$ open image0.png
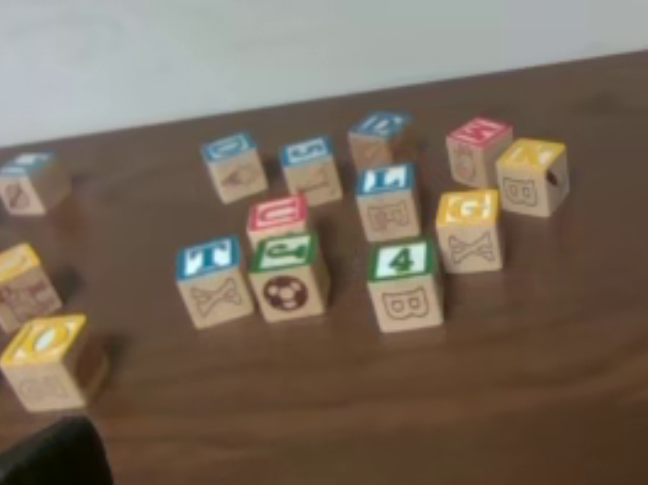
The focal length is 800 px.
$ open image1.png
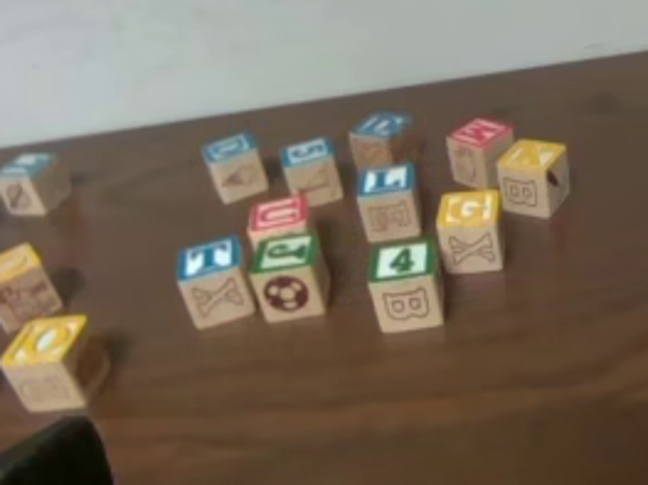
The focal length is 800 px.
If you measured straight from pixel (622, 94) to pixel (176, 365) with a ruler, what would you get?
34.1 cm
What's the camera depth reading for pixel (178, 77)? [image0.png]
64.1 cm
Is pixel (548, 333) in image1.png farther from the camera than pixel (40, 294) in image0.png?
no
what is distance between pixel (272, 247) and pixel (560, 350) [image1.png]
15.1 cm
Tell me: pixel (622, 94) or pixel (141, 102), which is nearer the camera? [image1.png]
pixel (622, 94)
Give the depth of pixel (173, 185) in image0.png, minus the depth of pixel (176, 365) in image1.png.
16.0 cm
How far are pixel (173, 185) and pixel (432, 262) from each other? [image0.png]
25.1 cm
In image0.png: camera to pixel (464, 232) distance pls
39.1 cm
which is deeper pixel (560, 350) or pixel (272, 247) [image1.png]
pixel (272, 247)
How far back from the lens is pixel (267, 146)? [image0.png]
58.4 cm
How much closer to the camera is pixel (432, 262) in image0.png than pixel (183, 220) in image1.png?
15.6 cm
